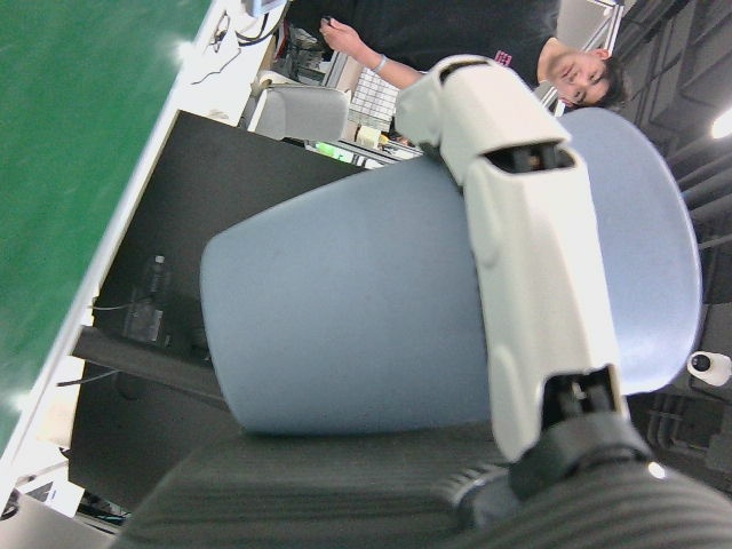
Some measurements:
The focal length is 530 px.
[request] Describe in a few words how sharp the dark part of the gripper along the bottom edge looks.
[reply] Blurry and out of focus
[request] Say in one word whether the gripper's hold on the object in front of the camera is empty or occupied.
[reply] Occupied
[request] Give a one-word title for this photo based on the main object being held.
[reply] Cup
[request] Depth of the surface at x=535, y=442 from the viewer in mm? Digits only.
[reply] 76
